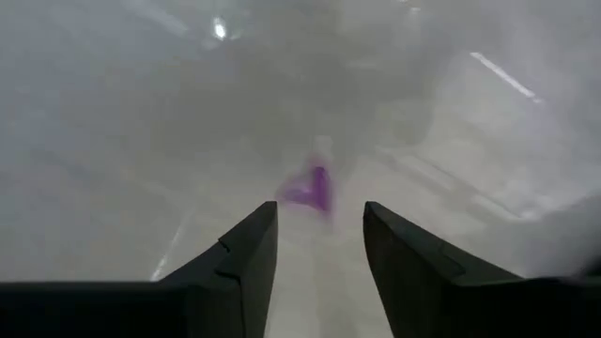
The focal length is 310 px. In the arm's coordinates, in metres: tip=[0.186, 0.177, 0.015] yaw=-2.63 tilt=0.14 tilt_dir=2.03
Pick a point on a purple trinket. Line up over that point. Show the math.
Purple trinket: pixel (310, 189)
Where the gripper would land: (324, 186)
Gap right in the picture ≈ -0.005 m
Gap up in the picture ≈ -0.002 m
Picture right, in the arm's axes = (cos(yaw), sin(yaw)) = (cos(-2.63), sin(-2.63)) = (-0.872, -0.490)
Picture up, in the arm's axes = (-sin(yaw), cos(yaw)) = (0.490, -0.872)
Move = gap right · picture right + gap up · picture up = -0.005 · (-0.872, -0.490) + (-0.002) · (0.490, -0.872) = (0.003, 0.004) m
New position = tip + move = (0.186, 0.177) + (0.003, 0.004) = (0.189, 0.181) m
Distance to move = √(0.003² + 0.004²) = 0.005 m
Lined up before moving (within 0.02 m)? 0.005 < 0.02, so yes
